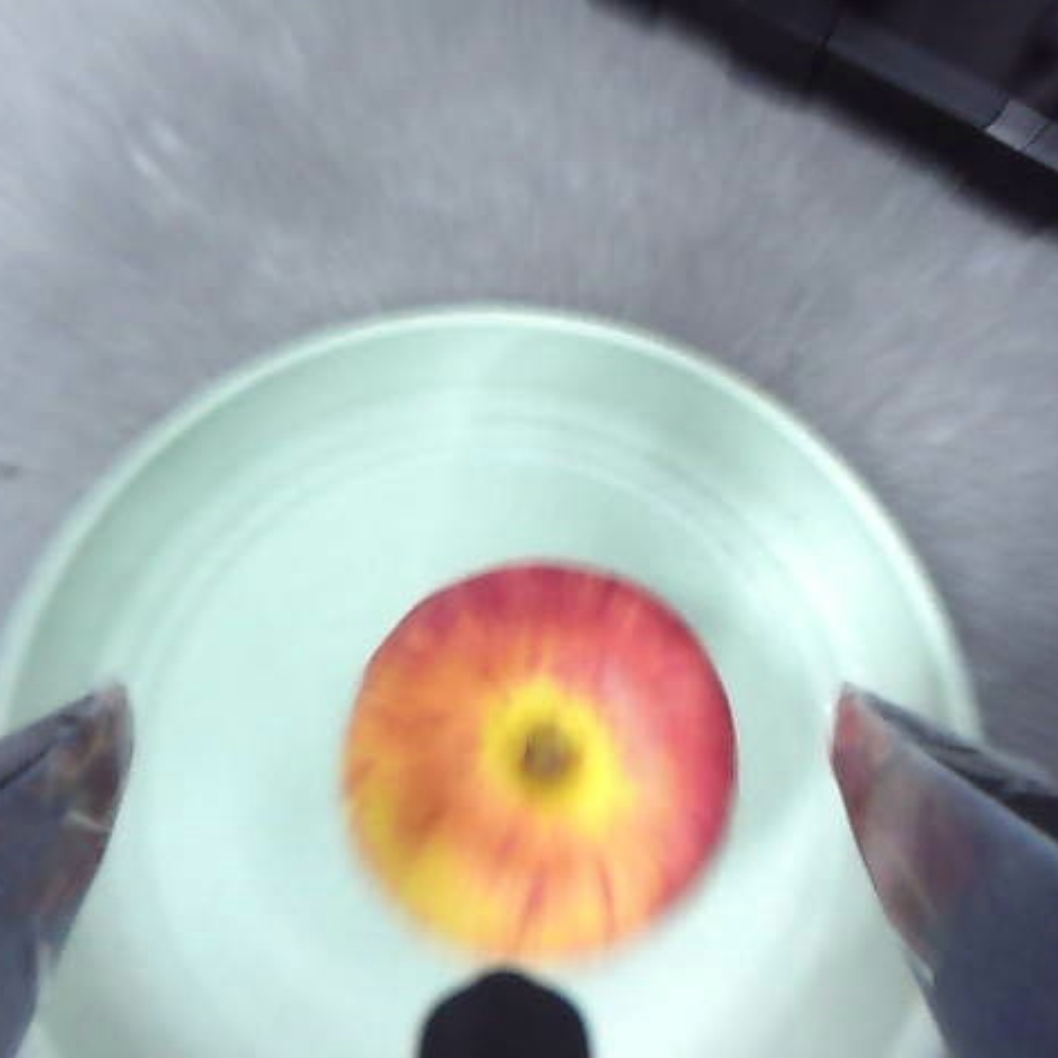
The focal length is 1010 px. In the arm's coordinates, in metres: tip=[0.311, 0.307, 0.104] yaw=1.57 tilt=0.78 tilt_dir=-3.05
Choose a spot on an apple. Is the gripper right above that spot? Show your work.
Apple: pixel (539, 756)
Spot straight below the gripper: (499, 746)
Offset right in the image ≈ 0.006 m
Offset up in the image ≈ -0.002 m
Image right, in the arm's axes = (cos(yaw), sin(yaw)) = (cos(1.57), sin(1.57)) = (0.001, 1.000)
Image up, in the arm's axes = (-sin(yaw), cos(yaw)) = (-1.000, 0.001)
Move = offset right * image right + offset up * image up = 0.006 * (0.001, 1.000) + (-0.002) * (-1.000, 0.001) = (0.002, 0.006) m
New position = tip + move = (0.311, 0.307) + (0.002, 0.006) = (0.313, 0.313) m
Distance to move = sqrt(0.002^2 + 0.006^2) = 0.006 m
Lined up (within 0.02 m)? 0.006 < 0.02, so yes
